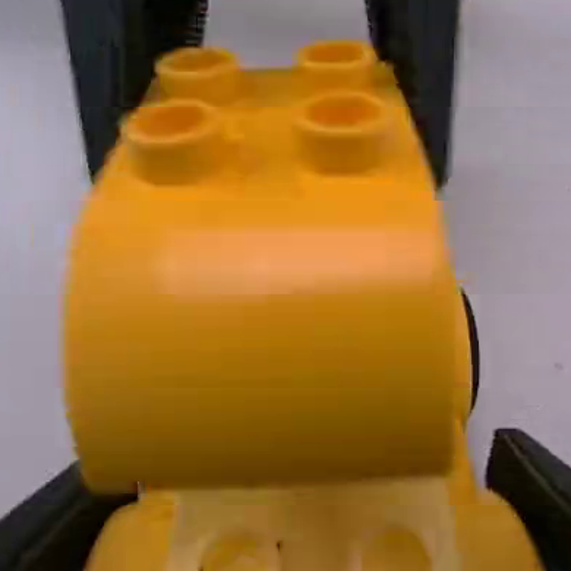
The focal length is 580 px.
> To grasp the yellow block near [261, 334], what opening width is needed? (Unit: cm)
Maybe 3.2 cm.
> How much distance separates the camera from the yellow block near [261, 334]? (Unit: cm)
The camera is 4.7 cm from the yellow block near [261, 334].
